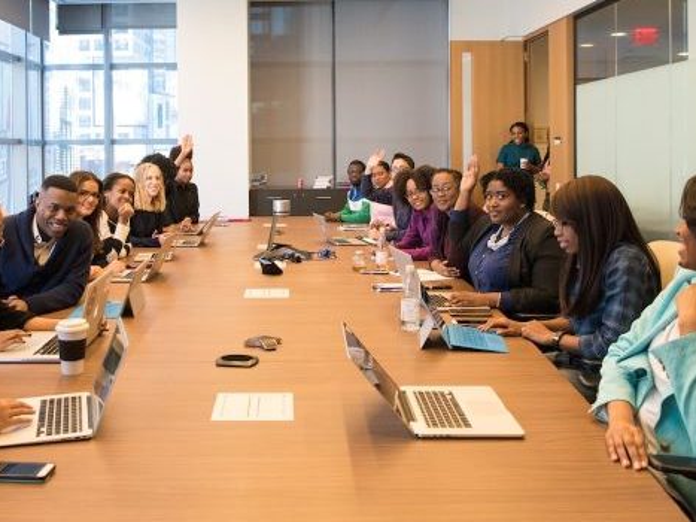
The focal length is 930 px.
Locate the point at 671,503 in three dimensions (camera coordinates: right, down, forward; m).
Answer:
(0.53, 0.40, 1.56)

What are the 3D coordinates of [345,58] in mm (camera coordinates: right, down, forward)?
(-40, -2450, 11321)

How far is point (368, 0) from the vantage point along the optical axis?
11238 millimetres

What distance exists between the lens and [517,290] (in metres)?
3.80

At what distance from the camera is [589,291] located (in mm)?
2921

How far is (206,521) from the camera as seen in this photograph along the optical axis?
1.46 m

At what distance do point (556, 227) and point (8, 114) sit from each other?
846 cm

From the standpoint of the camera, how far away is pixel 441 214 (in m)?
5.52

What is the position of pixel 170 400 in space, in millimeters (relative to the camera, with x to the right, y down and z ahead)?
(-418, 329, 2172)

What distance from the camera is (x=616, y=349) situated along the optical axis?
2.31 metres

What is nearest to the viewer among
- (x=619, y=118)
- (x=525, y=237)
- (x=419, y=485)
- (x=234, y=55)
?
(x=419, y=485)

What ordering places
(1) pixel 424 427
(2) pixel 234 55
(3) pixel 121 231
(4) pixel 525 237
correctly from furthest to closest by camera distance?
(2) pixel 234 55 > (3) pixel 121 231 > (4) pixel 525 237 > (1) pixel 424 427

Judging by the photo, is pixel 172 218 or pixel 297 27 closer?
pixel 172 218

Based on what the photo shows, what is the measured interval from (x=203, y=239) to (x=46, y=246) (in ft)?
8.41

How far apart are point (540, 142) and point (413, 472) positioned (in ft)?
29.3

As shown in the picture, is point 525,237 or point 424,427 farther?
point 525,237

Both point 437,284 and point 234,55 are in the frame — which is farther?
point 234,55

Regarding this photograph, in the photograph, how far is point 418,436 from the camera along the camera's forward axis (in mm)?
1884

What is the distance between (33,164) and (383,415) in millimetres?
9901

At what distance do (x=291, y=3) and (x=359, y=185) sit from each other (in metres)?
2.95

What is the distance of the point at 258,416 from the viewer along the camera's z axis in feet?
6.67

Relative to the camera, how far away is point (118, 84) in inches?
456

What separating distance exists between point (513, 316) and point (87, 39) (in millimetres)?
9198
